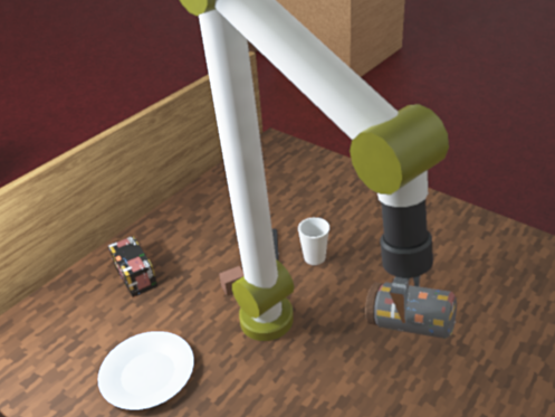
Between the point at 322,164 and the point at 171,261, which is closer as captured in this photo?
the point at 171,261

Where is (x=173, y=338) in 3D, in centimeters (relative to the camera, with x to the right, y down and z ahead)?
(-22.2, 28.0, 136.8)

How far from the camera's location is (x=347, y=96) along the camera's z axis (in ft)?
2.65

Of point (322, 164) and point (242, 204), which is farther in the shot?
point (322, 164)

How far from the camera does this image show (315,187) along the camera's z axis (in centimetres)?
178.1

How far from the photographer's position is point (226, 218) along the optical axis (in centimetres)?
169.9

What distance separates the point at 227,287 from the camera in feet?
4.79

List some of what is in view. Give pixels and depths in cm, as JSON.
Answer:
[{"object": "box", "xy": [133, 266], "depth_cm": 147.2}, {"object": "jar", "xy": [420, 311], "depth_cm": 90.5}, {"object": "block", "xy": [229, 278], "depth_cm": 145.7}, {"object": "cup", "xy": [314, 245], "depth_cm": 148.1}]

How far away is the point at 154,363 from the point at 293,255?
1.404 feet

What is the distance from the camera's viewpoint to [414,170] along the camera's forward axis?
0.77m

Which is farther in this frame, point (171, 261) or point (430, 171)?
point (430, 171)

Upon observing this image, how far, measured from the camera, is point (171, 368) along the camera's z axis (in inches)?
52.18

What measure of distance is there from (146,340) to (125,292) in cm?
18.0

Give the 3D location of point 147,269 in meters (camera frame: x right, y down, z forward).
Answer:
(-0.298, 0.142, 1.472)

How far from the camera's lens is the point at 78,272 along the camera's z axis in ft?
5.18

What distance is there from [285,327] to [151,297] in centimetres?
34.4

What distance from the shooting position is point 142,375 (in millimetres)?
1319

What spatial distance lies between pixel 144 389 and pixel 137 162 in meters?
0.65
